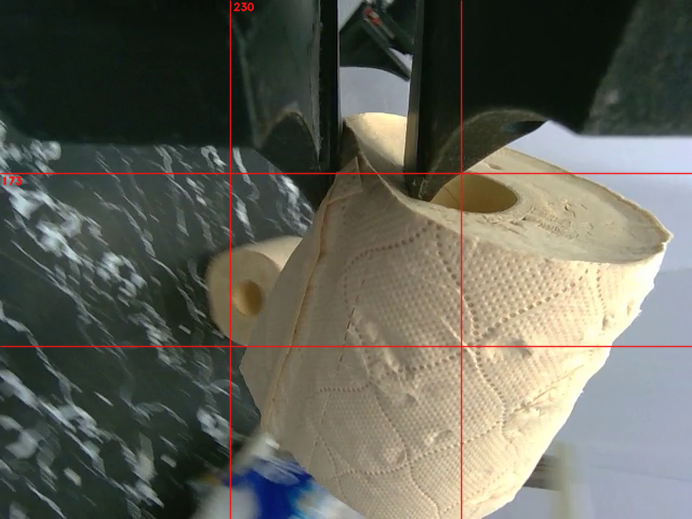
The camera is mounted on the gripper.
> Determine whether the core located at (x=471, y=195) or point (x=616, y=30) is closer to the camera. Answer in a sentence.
When the core located at (x=471, y=195) and point (x=616, y=30) are compared by distance to the camera, the closer is point (x=616, y=30).
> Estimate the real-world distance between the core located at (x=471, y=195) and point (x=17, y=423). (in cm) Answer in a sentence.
Point (x=17, y=423) lies at a distance from the core located at (x=471, y=195) of about 35.2 cm.
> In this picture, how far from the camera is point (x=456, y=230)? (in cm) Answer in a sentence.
The photo places point (x=456, y=230) at a depth of 8.9 cm.
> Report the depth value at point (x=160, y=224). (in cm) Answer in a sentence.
Relative to the camera, point (x=160, y=224) sits at a depth of 43.3 cm.
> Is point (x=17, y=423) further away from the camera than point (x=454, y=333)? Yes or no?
Yes.
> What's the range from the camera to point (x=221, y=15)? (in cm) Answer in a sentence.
The distance between the camera and point (x=221, y=15) comes out to 3.5 cm.
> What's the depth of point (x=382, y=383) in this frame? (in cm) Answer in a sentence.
The photo places point (x=382, y=383) at a depth of 10.0 cm.
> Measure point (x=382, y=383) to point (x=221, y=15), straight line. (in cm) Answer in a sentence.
The straight-line distance between point (x=382, y=383) and point (x=221, y=15) is 8.4 cm.
